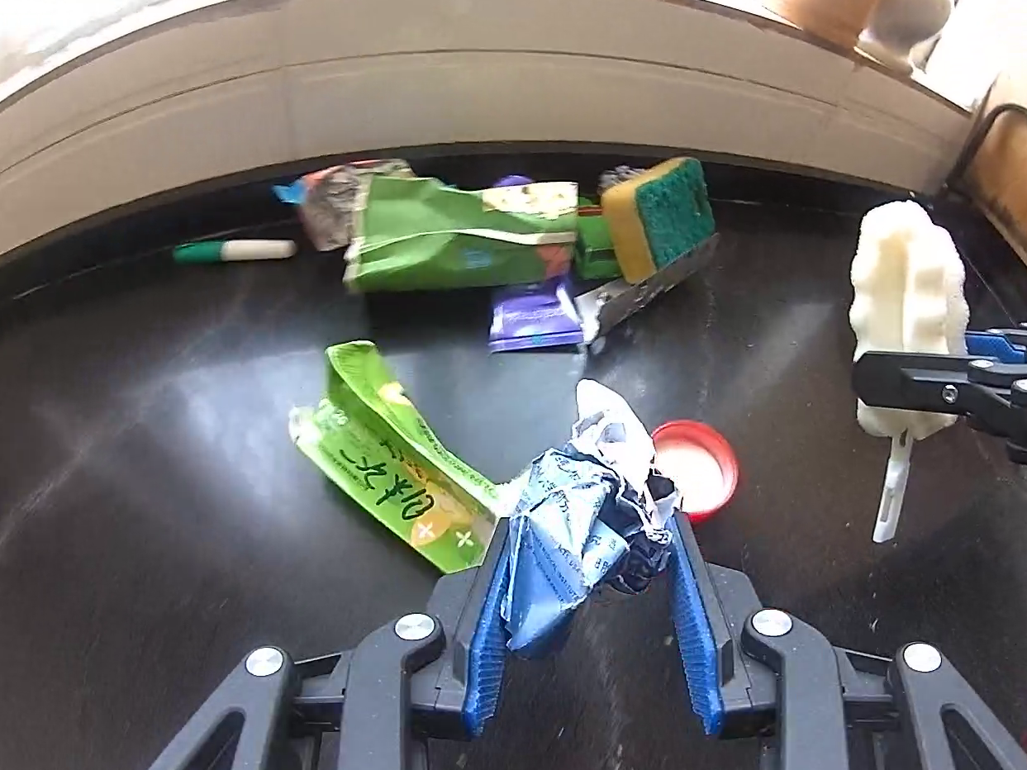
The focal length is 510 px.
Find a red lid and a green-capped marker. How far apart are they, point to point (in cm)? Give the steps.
Red lid: at (696, 466), depth ≈ 25.6 cm
Green-capped marker: at (233, 250), depth ≈ 26.9 cm
Gap across the image ≈ 32.2 cm
Depth gap = 26.9 − 25.6 = 1.3 cm
Total distance = √(gap across the image² + depth gap²) = √(32.2² + 1.3²) = 32.2 cm
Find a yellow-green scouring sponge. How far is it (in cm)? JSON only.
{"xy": [660, 214], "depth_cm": 29.6}
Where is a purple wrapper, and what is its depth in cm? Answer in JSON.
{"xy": [532, 319], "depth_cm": 28.7}
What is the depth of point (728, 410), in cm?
29.0
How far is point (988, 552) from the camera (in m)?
0.27
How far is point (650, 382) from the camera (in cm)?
28.9
